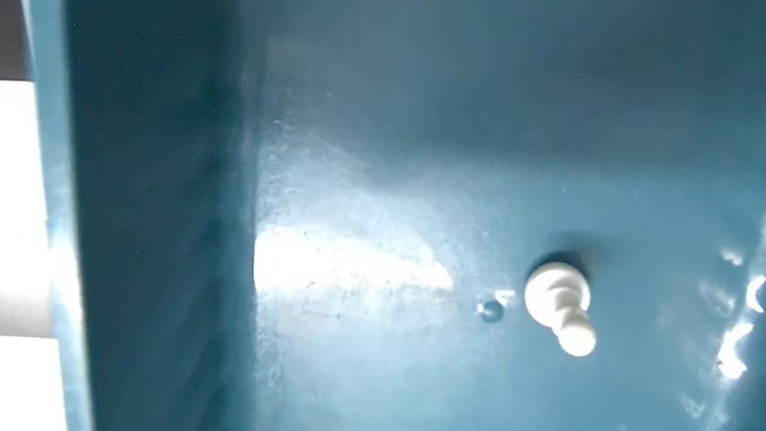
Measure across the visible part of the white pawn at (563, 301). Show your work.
Real span: about 2.2 cm
Endpoints: (533, 271), (595, 334)
Span in the image = sqrt((595 - 533)^2 + (334 - 271)^2) = 88 px
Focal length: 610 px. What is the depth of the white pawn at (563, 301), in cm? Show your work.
Depth = focal length * real span / span in the image = 610 * 2.2 / 88 = 15.2 cm
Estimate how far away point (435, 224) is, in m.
0.155
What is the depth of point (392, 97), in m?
0.146
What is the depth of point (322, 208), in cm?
15.5
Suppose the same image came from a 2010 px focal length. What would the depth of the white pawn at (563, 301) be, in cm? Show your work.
Depth = focal length * real span / span in the image = 2010 * 2.2 / 88 = 50.2 cm
